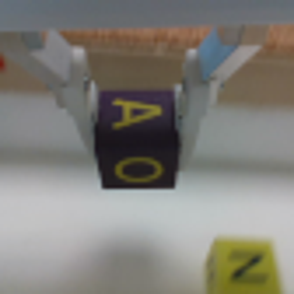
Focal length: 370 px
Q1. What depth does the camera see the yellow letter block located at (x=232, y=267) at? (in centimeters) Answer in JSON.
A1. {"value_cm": 20.8}

